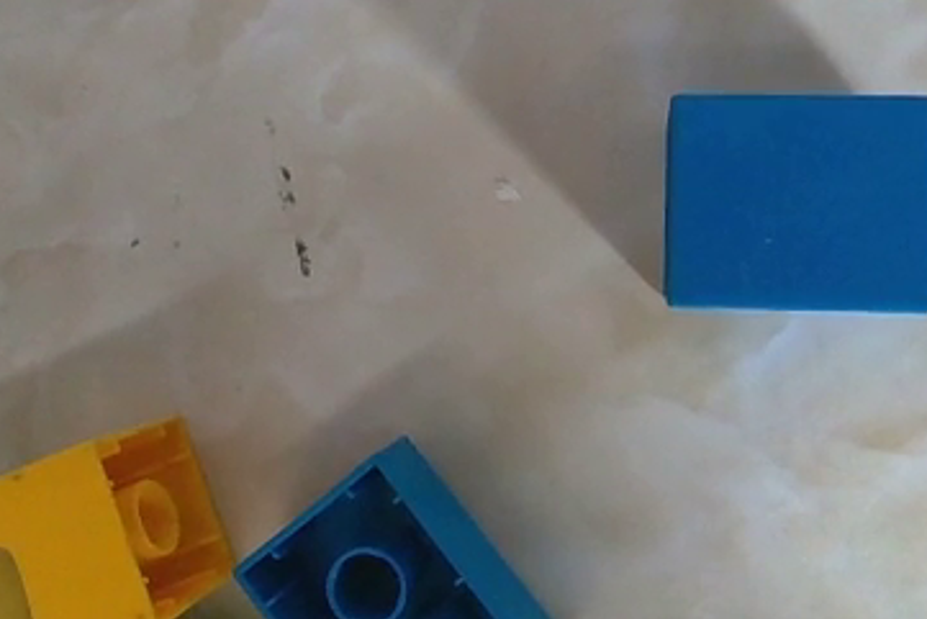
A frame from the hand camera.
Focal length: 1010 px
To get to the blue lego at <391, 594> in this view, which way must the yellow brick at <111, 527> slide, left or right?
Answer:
right
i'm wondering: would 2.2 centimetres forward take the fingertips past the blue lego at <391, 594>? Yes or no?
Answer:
no
